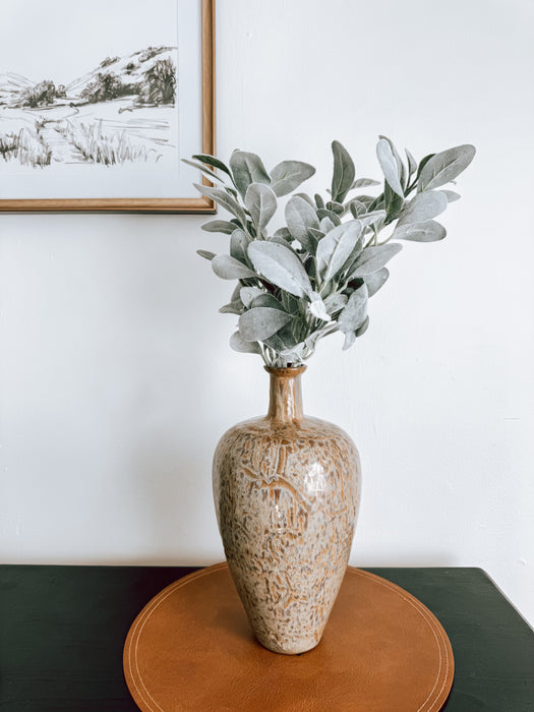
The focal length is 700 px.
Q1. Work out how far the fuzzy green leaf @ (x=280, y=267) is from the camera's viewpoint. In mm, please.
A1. 688 millimetres.

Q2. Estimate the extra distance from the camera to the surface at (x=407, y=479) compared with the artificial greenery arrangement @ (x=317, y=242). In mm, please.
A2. 354 millimetres.

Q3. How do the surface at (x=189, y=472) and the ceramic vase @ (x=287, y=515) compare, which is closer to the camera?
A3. The ceramic vase @ (x=287, y=515).

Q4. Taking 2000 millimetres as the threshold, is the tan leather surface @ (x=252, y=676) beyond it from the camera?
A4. No.

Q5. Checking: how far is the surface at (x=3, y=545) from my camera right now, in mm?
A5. 1096 millimetres.

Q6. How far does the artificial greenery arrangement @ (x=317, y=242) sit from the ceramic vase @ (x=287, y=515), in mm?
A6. 285 millimetres.

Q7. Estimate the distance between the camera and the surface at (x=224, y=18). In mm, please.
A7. 983 millimetres.

